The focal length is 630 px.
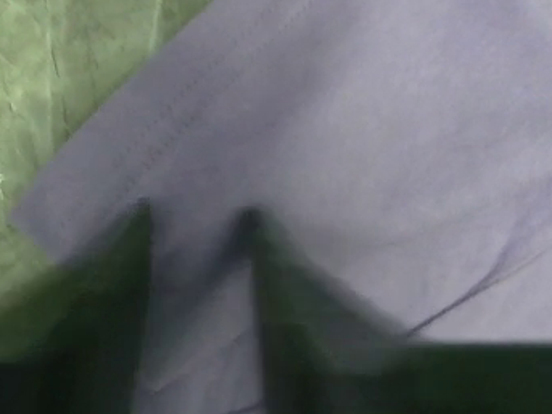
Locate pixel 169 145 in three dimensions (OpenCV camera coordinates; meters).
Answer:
(-0.028, -0.016, 0.162)

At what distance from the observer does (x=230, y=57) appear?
164 millimetres

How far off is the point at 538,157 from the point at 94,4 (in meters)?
0.131

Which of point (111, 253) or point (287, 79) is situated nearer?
point (111, 253)

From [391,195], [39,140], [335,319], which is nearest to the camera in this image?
[335,319]

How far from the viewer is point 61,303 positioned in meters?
0.087

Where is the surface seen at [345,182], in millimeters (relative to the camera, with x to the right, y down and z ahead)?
(19, -7, 174)

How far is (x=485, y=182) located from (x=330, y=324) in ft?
0.379

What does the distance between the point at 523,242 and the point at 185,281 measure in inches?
3.97

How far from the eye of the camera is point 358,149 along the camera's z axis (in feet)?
0.567

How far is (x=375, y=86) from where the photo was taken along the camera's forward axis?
0.563ft

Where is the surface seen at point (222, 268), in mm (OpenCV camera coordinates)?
(-14, 16, 169)

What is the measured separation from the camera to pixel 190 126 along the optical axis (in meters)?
0.163

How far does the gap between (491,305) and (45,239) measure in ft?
0.422

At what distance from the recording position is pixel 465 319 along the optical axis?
192 millimetres

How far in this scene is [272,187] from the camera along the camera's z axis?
17.0 centimetres

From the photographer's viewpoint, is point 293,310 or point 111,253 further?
point 111,253

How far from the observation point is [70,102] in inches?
6.13

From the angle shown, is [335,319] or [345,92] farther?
[345,92]

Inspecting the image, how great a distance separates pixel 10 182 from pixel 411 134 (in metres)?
0.107

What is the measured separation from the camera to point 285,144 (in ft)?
0.553

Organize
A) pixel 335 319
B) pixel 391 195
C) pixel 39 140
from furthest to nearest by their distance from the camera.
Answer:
pixel 391 195 → pixel 39 140 → pixel 335 319

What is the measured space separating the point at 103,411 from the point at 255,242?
4.6cm
